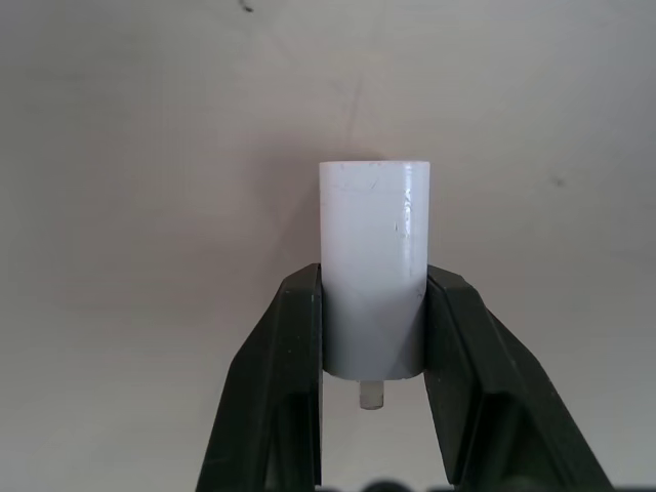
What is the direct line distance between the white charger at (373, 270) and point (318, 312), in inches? That's roughly 0.6 in.
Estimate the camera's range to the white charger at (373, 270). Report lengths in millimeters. Roughly 83 mm from the viewpoint.
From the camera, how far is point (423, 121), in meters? I'd say 0.107 m.
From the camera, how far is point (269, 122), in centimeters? Roughly 10.3 cm from the viewpoint.
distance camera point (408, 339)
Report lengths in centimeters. Point (408, 339) sits about 8.5 cm away.
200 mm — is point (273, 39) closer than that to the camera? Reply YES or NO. YES.
